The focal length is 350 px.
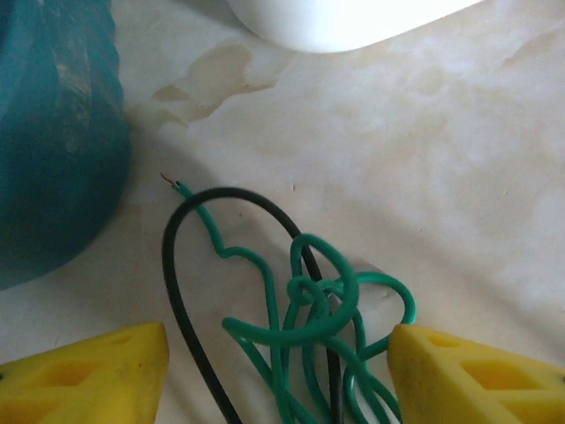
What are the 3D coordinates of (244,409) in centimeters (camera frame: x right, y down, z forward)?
(-0.9, 5.5, 9.8)

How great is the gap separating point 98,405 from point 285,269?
0.06 m

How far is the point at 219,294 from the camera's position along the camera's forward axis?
10.8 centimetres

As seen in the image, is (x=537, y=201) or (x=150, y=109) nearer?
(x=537, y=201)

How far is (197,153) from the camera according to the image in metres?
0.12

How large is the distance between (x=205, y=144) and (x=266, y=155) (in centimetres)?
2.3

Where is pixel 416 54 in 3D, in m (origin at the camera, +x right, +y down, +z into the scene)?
(0.050, -0.057, 0.123)

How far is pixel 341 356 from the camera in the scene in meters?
0.10

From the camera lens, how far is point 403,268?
0.340 feet

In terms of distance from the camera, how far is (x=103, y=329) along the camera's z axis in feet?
0.36

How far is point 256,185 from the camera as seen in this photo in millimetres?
117

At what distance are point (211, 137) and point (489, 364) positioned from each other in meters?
0.10

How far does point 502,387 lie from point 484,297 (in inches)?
1.27

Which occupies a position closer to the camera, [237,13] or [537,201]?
[537,201]

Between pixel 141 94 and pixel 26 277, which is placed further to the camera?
pixel 141 94

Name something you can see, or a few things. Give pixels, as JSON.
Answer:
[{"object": "knotted green cable", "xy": [309, 301]}]

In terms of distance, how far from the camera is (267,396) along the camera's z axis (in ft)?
0.32

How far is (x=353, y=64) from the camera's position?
0.12 metres
